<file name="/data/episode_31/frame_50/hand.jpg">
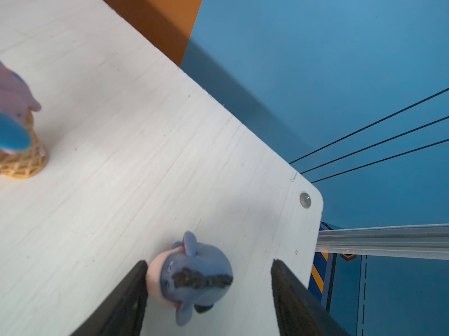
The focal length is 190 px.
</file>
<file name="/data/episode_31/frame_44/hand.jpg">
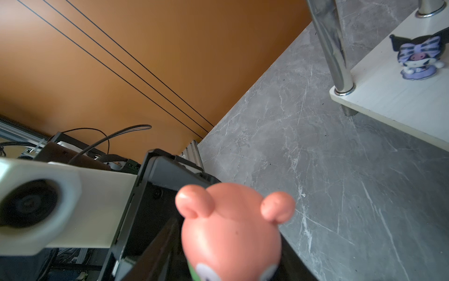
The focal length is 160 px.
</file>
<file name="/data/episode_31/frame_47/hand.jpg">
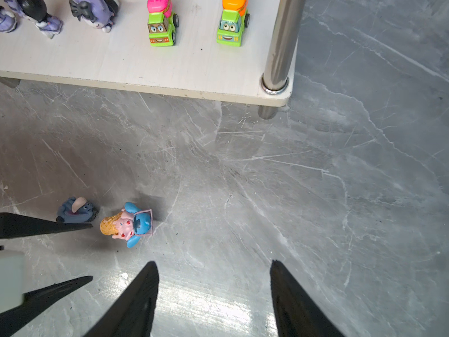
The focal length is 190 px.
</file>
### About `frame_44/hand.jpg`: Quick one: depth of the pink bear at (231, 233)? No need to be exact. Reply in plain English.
From the lens, the pink bear at (231, 233) is about 6cm away.

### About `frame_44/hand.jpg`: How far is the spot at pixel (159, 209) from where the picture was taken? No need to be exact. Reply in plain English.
The camera is separated from the spot at pixel (159, 209) by 12cm.

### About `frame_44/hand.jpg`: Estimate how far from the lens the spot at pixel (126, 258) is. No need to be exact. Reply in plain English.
The scene depth at the spot at pixel (126, 258) is 10cm.

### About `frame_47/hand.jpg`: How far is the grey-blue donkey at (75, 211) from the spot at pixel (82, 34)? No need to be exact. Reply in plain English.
The straight-line distance between the grey-blue donkey at (75, 211) and the spot at pixel (82, 34) is 23cm.

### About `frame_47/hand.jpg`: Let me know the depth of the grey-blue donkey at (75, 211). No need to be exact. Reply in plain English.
In camera coordinates, the grey-blue donkey at (75, 211) has a depth of 25cm.

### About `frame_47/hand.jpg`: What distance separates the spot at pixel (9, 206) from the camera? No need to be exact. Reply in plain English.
The spot at pixel (9, 206) has a depth from the camera of 28cm.

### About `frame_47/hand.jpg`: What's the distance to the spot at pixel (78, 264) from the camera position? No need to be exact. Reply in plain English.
The estimated depth of the spot at pixel (78, 264) from the camera is 26cm.

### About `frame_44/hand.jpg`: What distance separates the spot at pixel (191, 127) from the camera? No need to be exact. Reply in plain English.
Seen from the camera, the spot at pixel (191, 127) lies at a depth of 66cm.

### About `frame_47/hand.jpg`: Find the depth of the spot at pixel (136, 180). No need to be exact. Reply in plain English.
From where the picture was taken, the spot at pixel (136, 180) is about 27cm away.

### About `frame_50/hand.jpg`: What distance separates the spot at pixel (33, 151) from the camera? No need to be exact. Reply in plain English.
The distance between the lens and the spot at pixel (33, 151) is 8cm.

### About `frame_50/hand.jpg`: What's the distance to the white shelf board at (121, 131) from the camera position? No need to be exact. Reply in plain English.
Along the camera's viewing axis, the white shelf board at (121, 131) is 11cm out.

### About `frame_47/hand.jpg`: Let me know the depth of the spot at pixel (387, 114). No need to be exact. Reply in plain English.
The distance between the lens and the spot at pixel (387, 114) is 26cm.

